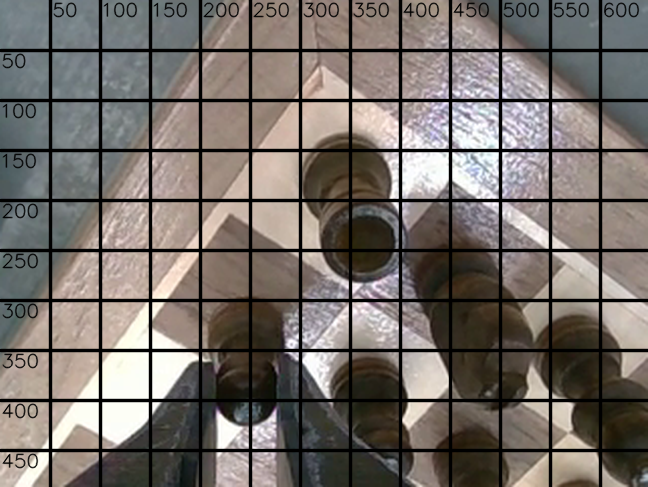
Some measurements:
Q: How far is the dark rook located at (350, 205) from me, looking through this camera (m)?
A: approx. 0.121m
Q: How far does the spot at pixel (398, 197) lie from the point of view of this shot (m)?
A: approx. 0.153m
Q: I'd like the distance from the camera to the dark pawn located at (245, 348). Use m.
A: approx. 0.147m
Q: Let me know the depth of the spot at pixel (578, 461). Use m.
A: approx. 0.184m
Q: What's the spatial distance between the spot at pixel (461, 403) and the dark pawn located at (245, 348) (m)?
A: approx. 0.055m
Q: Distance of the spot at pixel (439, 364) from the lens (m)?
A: approx. 0.170m
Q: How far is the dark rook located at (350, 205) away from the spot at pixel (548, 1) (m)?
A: approx. 0.074m
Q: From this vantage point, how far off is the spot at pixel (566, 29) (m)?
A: approx. 0.167m
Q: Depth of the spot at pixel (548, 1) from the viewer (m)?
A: approx. 0.165m
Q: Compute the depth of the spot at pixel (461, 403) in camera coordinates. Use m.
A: approx. 0.174m
